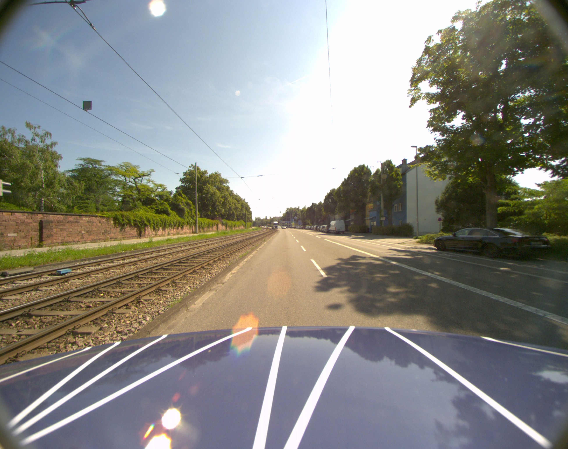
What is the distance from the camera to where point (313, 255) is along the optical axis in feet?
35.0

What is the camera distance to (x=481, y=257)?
10356mm

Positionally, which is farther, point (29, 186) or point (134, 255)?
point (29, 186)

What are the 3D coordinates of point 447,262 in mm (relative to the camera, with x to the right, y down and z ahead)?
(6973, 1542, 8586)

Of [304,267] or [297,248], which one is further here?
[297,248]

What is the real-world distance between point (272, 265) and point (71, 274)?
23.9 feet

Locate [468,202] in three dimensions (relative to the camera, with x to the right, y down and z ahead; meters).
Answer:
(15.81, -2.09, 17.15)

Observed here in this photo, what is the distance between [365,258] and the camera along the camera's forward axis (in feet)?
31.3

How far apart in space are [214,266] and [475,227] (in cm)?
2178

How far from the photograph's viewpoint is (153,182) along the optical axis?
38.4m

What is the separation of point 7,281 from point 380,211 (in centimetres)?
3691

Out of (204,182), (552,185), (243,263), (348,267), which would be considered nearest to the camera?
(348,267)

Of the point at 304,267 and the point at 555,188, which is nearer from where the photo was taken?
the point at 304,267

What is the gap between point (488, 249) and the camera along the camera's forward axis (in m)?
9.55

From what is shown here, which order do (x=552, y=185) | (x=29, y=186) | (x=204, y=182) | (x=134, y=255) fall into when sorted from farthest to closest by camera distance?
(x=204, y=182)
(x=29, y=186)
(x=552, y=185)
(x=134, y=255)

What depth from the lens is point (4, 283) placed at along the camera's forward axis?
5.99 m

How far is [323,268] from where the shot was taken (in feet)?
24.8

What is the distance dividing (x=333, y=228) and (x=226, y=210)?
3457cm

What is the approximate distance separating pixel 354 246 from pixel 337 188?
40.5m

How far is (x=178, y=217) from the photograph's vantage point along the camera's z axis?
27.8 metres

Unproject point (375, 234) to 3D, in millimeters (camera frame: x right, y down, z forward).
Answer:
(14324, 1190, 31769)

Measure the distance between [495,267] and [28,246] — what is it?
2305cm

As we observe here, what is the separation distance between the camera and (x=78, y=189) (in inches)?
1056
